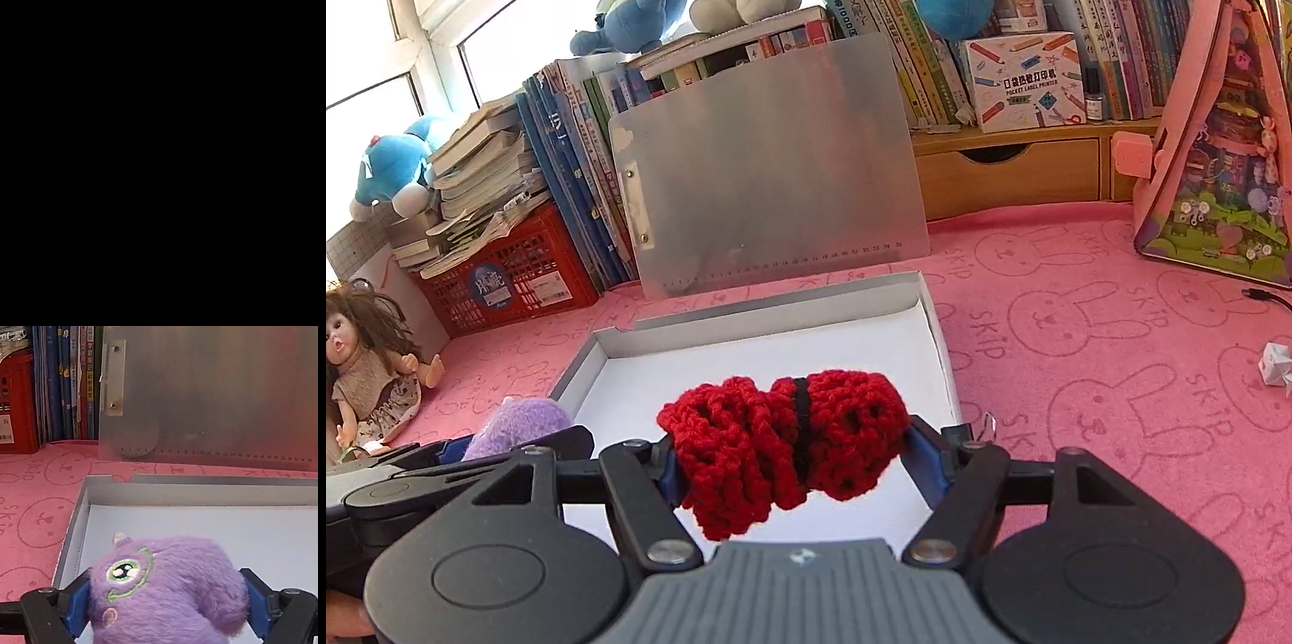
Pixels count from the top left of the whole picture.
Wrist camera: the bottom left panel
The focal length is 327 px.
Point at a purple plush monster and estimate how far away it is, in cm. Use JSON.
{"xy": [165, 595], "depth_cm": 11.3}
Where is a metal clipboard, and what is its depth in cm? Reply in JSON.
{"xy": [213, 382], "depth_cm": 39.9}
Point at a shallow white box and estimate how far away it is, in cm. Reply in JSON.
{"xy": [261, 496], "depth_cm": 33.2}
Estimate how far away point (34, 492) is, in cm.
34.1
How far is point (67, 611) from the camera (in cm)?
10.0
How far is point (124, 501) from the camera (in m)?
0.323
